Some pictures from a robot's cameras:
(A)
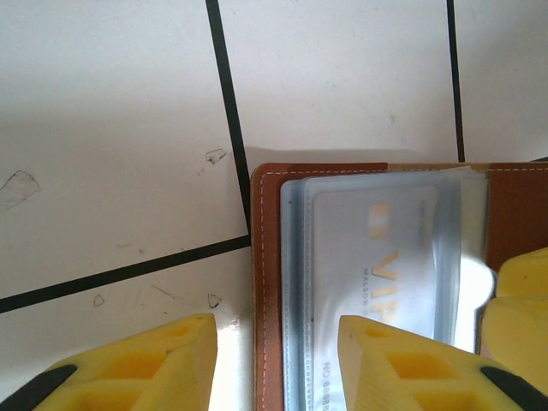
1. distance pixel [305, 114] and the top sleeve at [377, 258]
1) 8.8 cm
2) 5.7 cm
2
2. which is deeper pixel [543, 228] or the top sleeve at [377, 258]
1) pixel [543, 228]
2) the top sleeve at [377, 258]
1
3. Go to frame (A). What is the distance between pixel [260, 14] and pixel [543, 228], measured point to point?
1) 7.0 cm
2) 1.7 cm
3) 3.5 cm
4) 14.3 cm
4
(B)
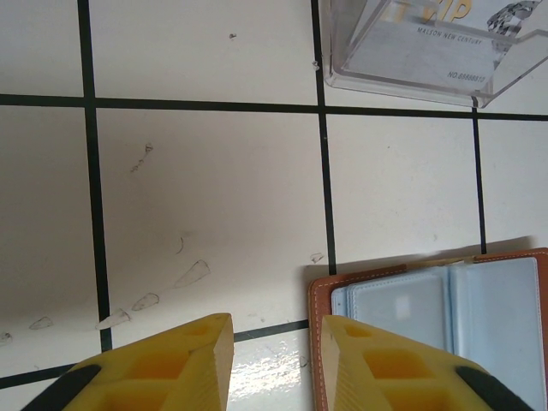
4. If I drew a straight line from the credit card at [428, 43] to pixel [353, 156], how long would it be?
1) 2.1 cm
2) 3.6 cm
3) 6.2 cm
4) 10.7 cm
3
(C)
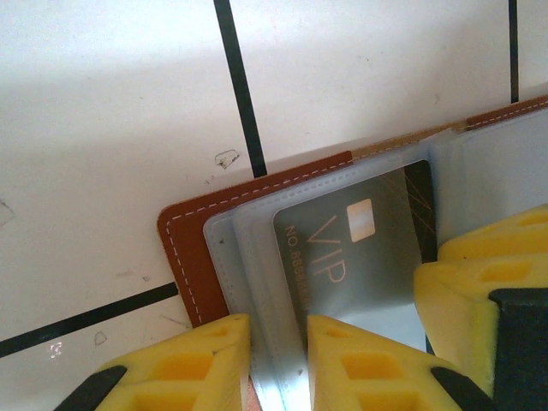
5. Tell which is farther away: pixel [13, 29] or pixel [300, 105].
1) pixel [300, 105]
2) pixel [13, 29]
1
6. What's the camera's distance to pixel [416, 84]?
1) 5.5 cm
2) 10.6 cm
2
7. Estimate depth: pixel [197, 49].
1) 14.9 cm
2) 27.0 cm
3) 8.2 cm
3
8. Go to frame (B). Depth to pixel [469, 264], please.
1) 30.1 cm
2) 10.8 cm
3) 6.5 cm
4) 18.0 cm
4
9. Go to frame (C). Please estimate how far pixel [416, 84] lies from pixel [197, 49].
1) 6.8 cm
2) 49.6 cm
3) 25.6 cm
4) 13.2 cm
1
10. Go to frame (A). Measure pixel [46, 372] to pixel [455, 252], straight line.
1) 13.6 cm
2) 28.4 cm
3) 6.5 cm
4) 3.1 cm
1
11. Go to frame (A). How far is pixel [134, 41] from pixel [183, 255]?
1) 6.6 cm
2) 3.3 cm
1
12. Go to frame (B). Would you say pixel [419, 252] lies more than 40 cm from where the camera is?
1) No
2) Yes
1
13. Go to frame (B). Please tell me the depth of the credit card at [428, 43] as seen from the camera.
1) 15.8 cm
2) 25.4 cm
1
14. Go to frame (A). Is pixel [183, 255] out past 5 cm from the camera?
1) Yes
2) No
1
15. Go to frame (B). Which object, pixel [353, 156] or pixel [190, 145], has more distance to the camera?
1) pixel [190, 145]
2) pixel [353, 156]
2
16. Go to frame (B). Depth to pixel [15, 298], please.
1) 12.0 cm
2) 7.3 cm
1
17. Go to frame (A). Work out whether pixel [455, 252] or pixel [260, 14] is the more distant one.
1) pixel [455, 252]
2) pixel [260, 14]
1
